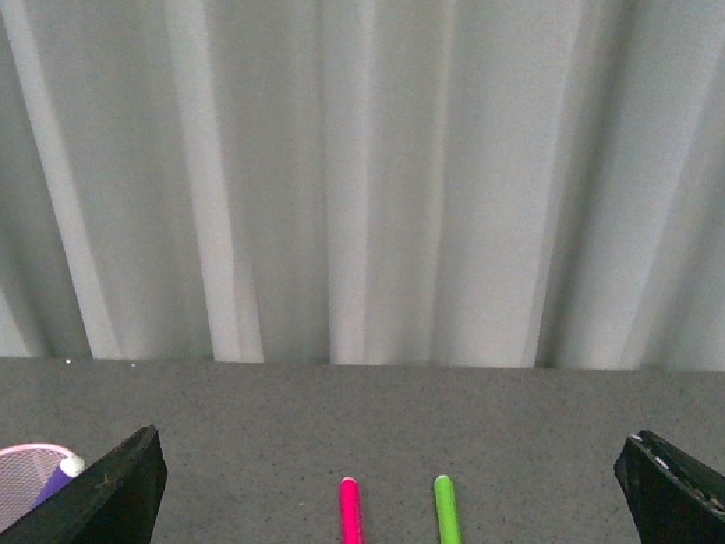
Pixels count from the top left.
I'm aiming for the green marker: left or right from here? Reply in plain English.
Relative to the end effector, the green marker falls on the right.

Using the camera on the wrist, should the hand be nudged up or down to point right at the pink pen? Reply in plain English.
Judging by the wrist camera, the tool tip reaches alignment with the pink pen by moving down.

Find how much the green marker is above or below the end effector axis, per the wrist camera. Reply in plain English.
Looking through the wrist camera, the vertical separation between the gripper's forward line and the green marker is 11.2 inches down.

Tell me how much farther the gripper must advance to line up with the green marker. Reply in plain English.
The gripper's remaining advance to be level with the green marker is 10.1 inches.

